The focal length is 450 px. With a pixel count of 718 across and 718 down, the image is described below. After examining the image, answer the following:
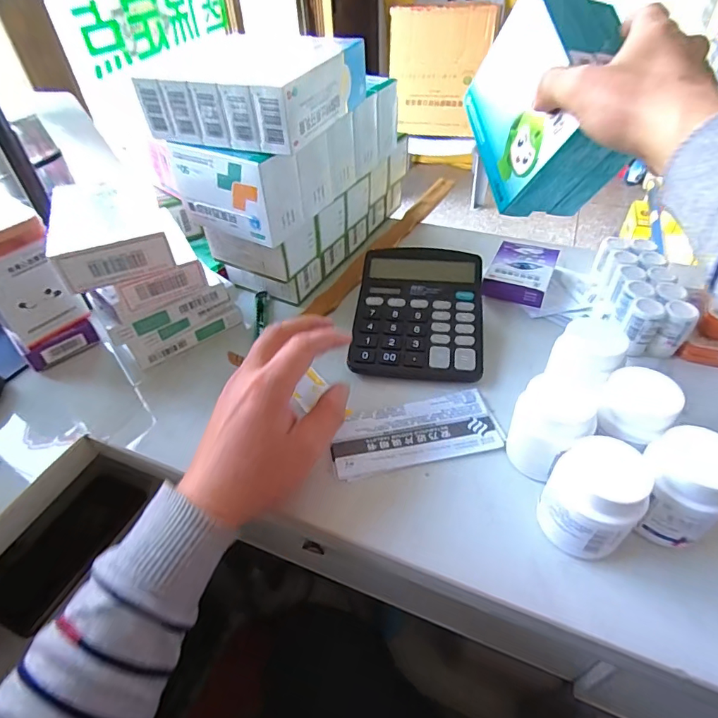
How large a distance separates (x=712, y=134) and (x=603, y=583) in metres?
0.25

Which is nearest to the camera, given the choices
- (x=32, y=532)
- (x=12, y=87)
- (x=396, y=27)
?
(x=32, y=532)

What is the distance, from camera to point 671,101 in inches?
9.53

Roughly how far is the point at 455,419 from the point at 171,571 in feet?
0.72

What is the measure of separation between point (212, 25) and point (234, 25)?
10.2 centimetres

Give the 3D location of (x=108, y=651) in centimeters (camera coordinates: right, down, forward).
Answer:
(-12.6, 14.7, 22.8)

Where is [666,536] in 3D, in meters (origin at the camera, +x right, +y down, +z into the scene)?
(0.186, 0.107, 0.274)

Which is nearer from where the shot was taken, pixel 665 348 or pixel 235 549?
pixel 665 348

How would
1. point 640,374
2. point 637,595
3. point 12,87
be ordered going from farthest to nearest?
1. point 12,87
2. point 640,374
3. point 637,595

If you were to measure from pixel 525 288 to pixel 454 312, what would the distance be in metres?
0.08

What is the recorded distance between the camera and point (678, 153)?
0.765 ft

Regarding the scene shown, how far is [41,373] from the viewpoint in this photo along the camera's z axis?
0.42m

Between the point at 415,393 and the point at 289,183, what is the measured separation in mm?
195

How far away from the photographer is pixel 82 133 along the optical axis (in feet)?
1.90

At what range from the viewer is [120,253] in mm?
322

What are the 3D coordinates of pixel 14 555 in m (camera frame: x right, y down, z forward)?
(-0.372, 0.212, 0.488)

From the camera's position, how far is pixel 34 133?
520 mm

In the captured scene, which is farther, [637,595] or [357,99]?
[357,99]

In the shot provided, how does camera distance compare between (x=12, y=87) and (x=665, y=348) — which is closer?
(x=665, y=348)

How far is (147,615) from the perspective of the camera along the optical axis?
23.7 cm

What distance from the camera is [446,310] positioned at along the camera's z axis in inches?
16.67

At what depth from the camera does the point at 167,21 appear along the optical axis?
1.24 metres

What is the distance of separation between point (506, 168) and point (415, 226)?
21.1 centimetres
